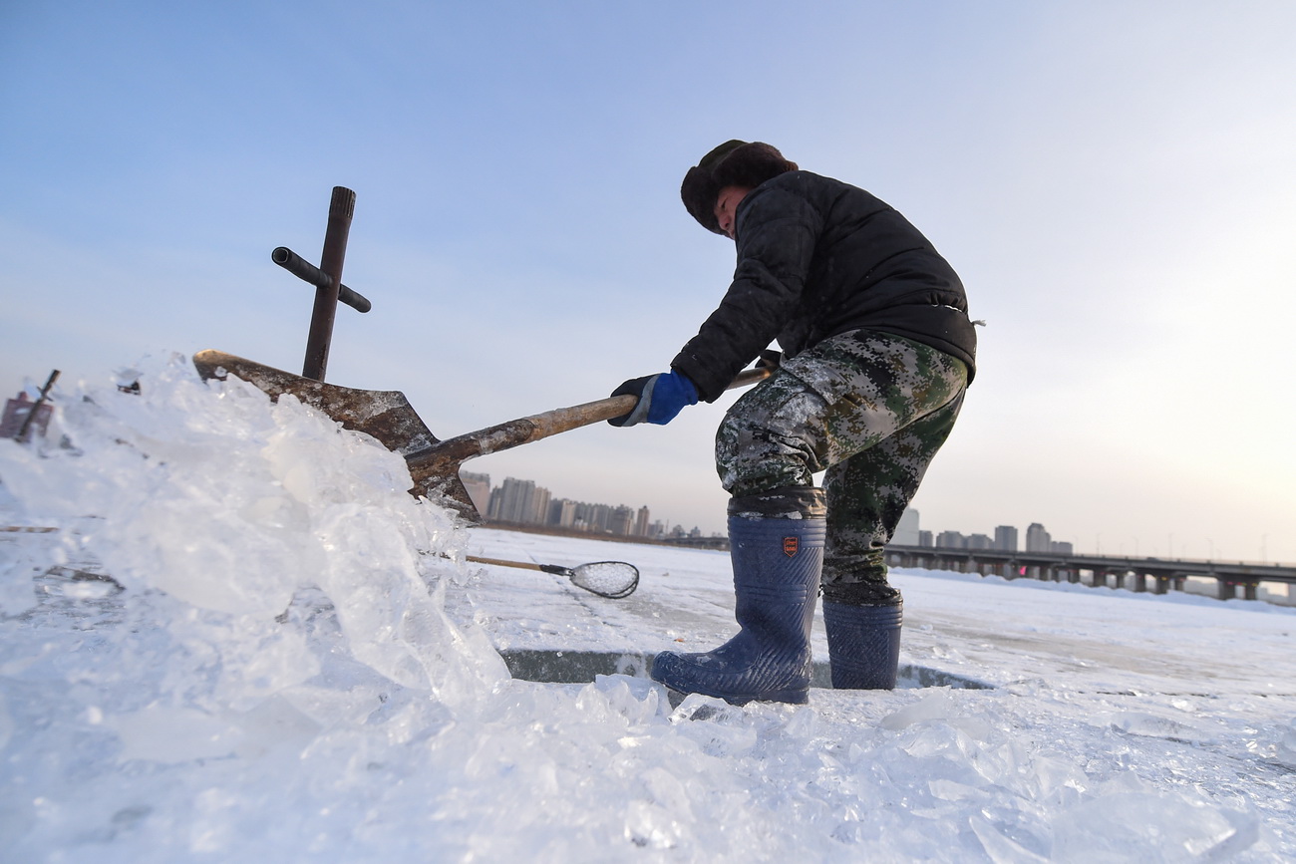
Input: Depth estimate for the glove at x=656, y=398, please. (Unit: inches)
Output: I'd estimate 60.5 in.
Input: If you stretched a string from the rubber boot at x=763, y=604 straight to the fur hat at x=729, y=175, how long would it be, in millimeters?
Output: My estimate is 1082 mm.
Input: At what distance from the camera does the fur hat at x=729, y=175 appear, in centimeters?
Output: Estimated at 179.4 cm.
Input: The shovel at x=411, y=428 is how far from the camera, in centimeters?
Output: It's about 162.1 cm away.
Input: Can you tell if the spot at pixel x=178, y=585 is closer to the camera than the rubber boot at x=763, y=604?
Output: yep
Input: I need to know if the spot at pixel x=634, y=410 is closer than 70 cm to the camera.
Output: nope
